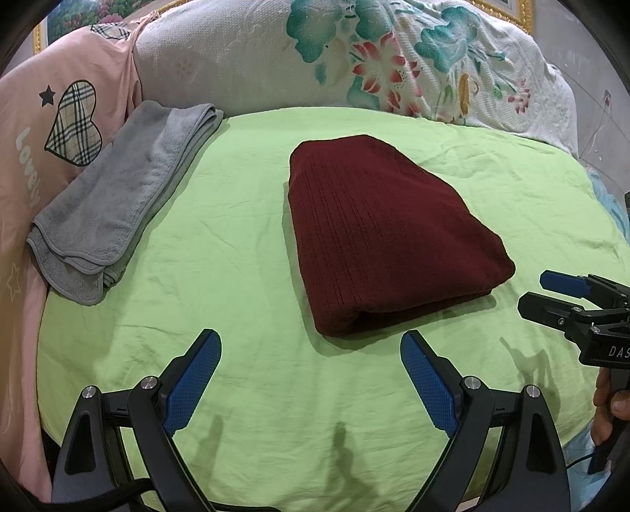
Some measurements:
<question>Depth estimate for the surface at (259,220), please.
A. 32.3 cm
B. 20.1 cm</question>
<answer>A</answer>
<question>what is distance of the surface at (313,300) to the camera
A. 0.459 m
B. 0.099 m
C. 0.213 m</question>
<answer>C</answer>
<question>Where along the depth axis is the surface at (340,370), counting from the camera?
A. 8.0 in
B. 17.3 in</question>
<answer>A</answer>
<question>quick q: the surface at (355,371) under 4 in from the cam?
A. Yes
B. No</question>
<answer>B</answer>
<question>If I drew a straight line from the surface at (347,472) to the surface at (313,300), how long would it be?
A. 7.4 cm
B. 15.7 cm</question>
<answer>B</answer>
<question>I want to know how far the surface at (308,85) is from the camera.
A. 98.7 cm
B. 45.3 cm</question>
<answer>B</answer>
